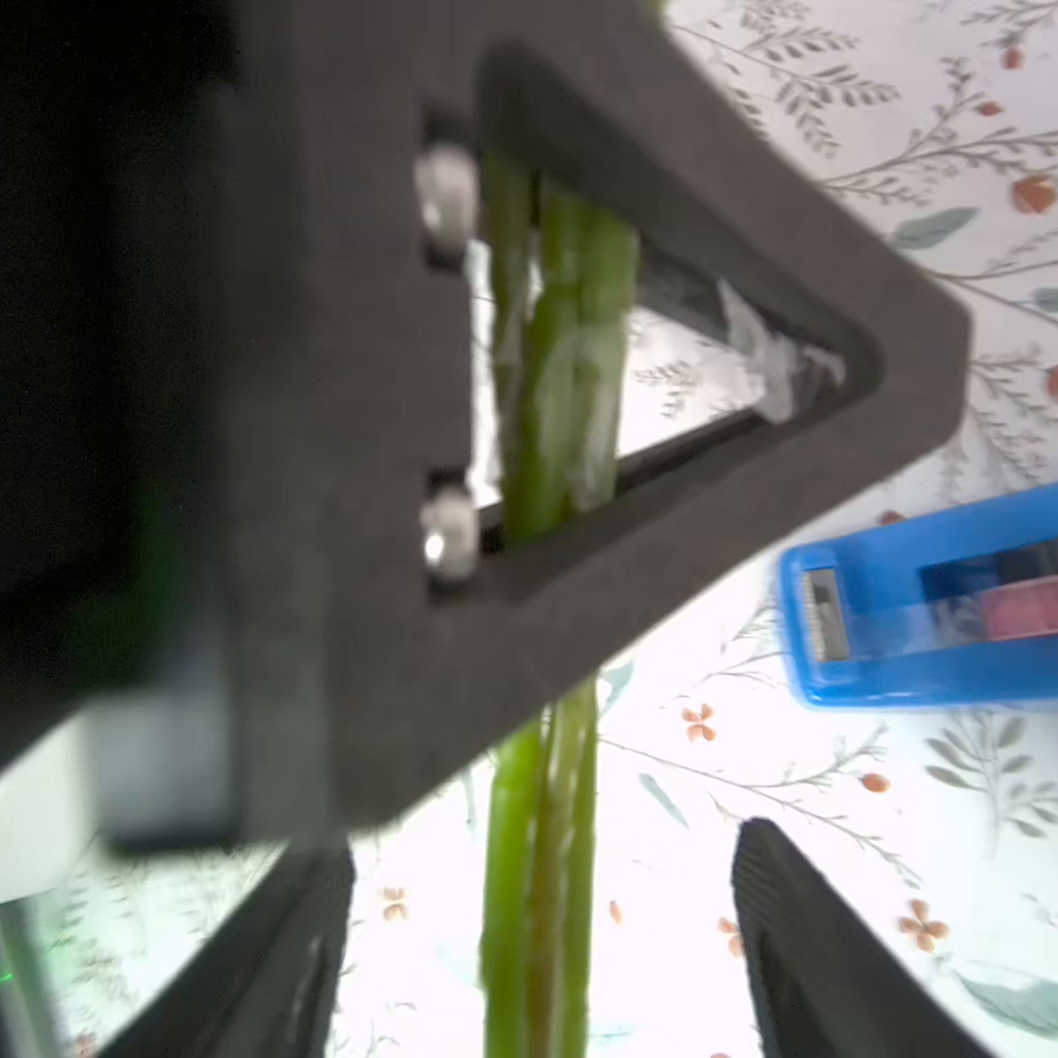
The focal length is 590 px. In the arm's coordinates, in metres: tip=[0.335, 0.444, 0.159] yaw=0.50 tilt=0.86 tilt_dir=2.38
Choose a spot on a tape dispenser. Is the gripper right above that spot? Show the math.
Tape dispenser: pixel (1051, 587)
Spot straight below the gripper: (547, 855)
Error right in the picture: about 0.107 m
Error up in the picture: about 0.051 m
Picture right, in the arm's axes = (cos(yaw), sin(yaw)) = (cos(0.50), sin(0.50)) = (0.878, 0.479)
Picture up, in the arm's axes = (-sin(yaw), cos(yaw)) = (-0.479, 0.878)
Move = error right * picture right + error up * picture up = 0.107 * (0.878, 0.479) + 0.051 * (-0.479, 0.878) = (0.070, 0.096) m
New position = tip + move = (0.335, 0.444) + (0.070, 0.096) = (0.405, 0.540) m
Length of the move = sqrt(0.070^2 + 0.096^2) = 0.119 m
Lined up (within 0.02 m)? 0.119 >= 0.02, so no
